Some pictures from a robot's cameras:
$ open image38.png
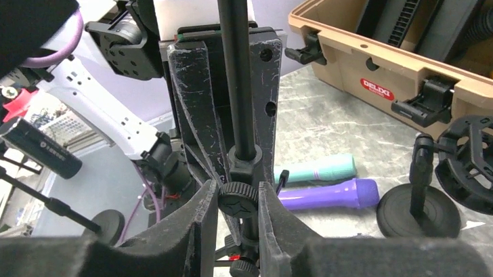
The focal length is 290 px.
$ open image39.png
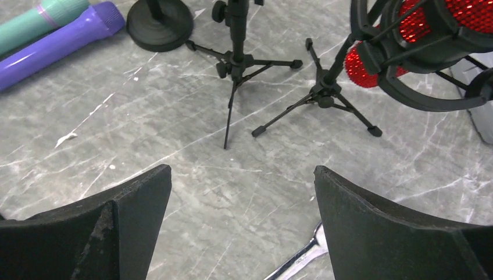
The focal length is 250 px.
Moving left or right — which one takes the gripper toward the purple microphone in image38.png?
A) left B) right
B)
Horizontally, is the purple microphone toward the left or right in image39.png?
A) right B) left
B)
